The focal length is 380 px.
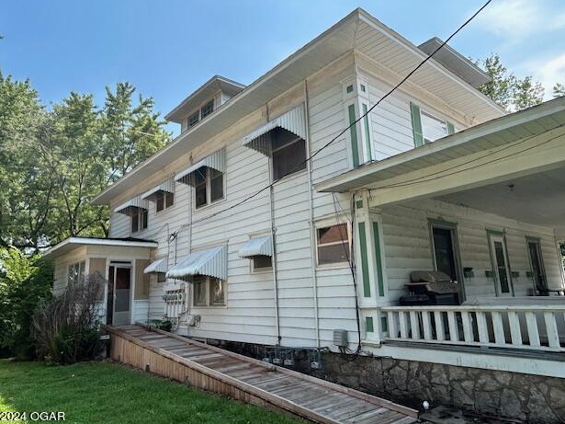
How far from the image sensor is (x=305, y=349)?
723cm

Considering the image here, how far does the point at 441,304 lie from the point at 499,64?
21864mm

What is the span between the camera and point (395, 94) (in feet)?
26.1

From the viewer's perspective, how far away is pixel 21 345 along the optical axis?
38.3ft

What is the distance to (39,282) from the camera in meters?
12.4

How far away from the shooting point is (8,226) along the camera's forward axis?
2039 centimetres

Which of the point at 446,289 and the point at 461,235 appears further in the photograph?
the point at 461,235

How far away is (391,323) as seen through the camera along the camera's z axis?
607 cm

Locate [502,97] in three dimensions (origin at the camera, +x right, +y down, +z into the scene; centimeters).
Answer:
(1308, -676, 2258)

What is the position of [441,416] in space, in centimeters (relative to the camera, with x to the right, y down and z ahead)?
(209, 268, 496)

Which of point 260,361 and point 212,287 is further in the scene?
point 212,287

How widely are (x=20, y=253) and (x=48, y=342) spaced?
4470mm

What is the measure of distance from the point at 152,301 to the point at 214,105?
689cm

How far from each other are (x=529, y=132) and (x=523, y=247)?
8940mm

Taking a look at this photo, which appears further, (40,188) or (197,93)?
(40,188)

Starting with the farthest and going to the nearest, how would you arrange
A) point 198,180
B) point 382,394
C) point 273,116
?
1. point 198,180
2. point 273,116
3. point 382,394

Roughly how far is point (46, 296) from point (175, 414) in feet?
30.6

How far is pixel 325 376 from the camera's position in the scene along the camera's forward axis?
6.82 m

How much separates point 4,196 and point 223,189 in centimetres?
1639

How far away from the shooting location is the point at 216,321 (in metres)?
9.76

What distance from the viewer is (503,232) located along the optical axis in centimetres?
1093

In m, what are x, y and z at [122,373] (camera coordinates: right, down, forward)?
(-3.51, 3.55, 8.24)

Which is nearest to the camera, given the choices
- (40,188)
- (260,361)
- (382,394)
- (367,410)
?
(367,410)
